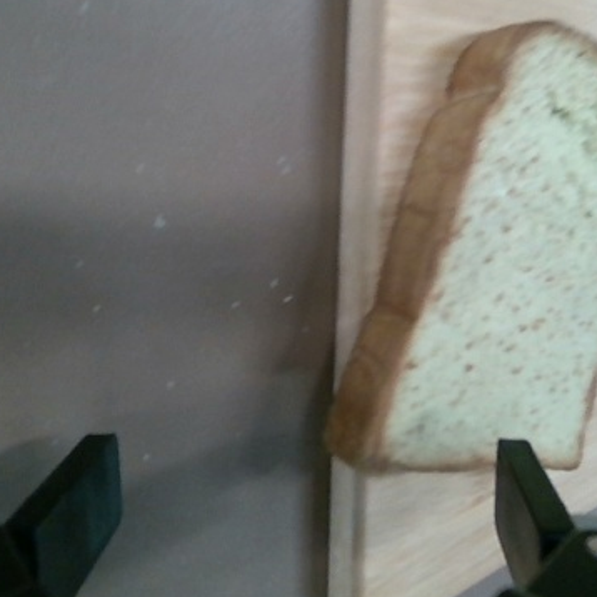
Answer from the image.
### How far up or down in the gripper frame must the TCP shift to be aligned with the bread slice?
up 4.4 cm

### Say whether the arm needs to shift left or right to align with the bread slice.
right

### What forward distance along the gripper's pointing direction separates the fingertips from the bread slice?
approx. 3.9 cm

